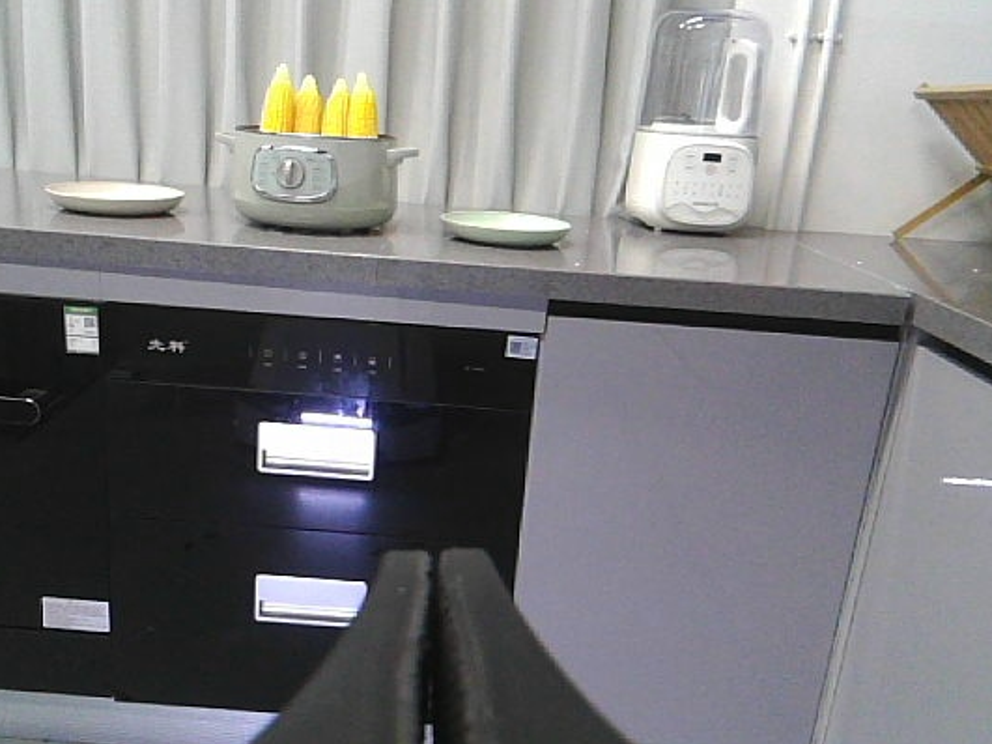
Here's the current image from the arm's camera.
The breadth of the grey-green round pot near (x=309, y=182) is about 12.6 cm.
